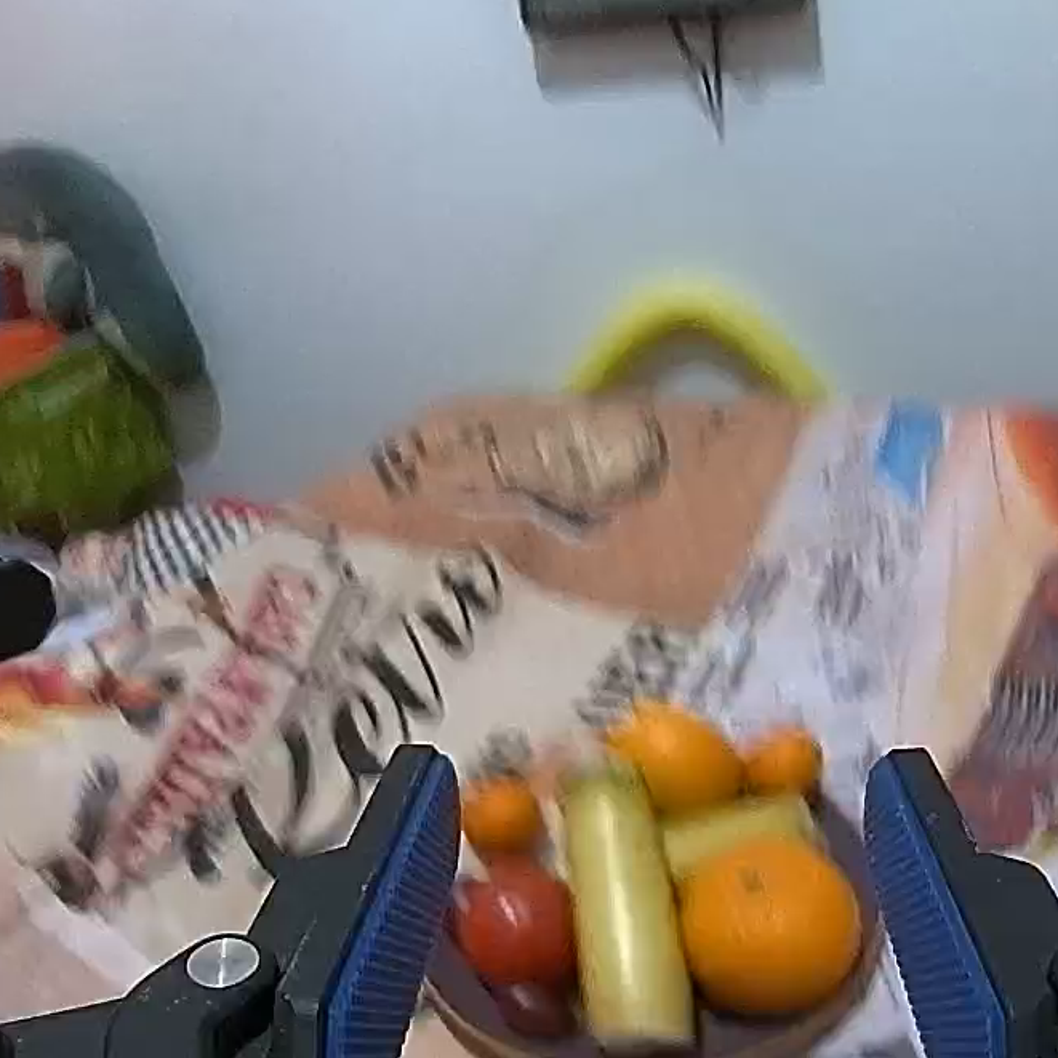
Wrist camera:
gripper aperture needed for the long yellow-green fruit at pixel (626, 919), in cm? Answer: 3.7 centimeters.
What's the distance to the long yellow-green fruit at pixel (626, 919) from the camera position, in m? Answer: 0.330 meters.
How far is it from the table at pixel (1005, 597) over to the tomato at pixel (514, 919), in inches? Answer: 13.1 inches.
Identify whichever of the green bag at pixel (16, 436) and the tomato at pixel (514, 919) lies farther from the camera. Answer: The green bag.
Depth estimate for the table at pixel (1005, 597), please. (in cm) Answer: 53.5 centimeters.
